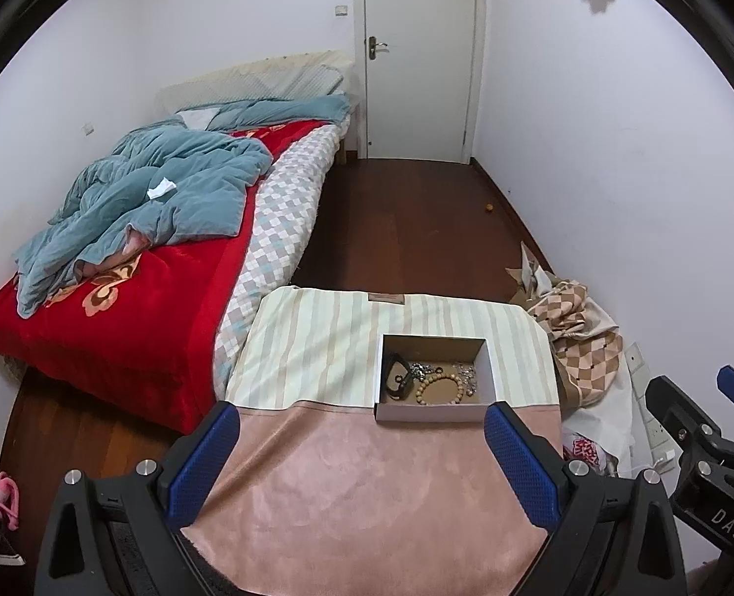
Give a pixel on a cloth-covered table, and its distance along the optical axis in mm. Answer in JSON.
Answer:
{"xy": [358, 498], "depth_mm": 358}

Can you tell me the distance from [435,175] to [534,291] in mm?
1435

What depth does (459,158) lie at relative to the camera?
228.5 centimetres

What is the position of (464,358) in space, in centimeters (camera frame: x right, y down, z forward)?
(17.2, 10.4, 50.4)

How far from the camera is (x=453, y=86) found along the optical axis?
1.818 m

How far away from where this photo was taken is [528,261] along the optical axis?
3.350ft

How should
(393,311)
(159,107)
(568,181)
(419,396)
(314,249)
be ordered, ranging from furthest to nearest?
1. (159,107)
2. (314,249)
3. (568,181)
4. (393,311)
5. (419,396)

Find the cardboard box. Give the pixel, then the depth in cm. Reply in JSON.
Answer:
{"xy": [434, 414], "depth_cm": 41.2}

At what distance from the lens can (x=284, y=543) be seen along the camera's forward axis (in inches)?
11.95

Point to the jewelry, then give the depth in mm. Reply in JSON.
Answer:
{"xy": [439, 387], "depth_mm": 481}

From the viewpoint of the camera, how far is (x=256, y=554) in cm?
28.5

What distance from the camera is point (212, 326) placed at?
503 millimetres

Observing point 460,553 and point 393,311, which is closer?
point 460,553

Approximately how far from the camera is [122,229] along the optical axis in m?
0.656

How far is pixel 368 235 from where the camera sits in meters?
1.544

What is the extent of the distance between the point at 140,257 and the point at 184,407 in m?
0.435

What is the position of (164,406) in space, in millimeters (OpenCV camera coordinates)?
(-466, 244, 548)

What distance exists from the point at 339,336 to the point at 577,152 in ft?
4.081

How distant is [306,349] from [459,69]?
2311 millimetres

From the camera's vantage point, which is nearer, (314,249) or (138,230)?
(138,230)
